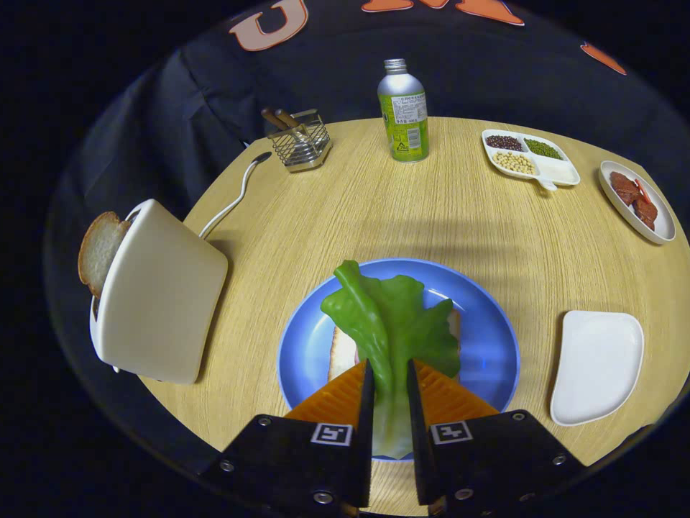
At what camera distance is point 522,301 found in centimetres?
17.8

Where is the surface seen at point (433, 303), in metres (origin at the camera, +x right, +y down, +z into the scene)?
(0.078, 0.046, 0.198)

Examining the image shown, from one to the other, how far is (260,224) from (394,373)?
0.315 metres

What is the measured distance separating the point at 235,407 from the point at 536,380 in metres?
0.329

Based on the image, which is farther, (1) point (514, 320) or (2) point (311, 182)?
(2) point (311, 182)

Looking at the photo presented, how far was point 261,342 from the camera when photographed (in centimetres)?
24.5

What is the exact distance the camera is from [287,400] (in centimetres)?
16.3

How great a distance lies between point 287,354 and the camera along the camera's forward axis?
198 millimetres

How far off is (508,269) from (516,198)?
0.126 m

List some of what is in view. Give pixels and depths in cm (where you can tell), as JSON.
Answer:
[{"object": "leafy greens", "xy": [393, 320], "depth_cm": 15.4}, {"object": "white tray", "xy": [598, 363]}, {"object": "blue plate", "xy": [490, 338], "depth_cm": 15.7}, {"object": "wire holder", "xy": [299, 142]}, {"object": "round wooden table", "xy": [425, 216], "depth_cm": 26.9}, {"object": "cream toaster", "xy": [159, 298]}]

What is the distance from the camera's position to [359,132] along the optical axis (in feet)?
1.440

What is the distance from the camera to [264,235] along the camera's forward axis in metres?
0.339

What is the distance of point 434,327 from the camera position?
157 millimetres

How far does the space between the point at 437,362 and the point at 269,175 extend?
459 mm

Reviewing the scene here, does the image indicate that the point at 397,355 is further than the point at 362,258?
No

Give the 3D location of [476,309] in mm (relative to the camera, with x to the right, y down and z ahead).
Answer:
(111, 49, 173)

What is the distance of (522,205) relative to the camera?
0.759ft

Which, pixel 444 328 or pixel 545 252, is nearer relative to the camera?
pixel 444 328
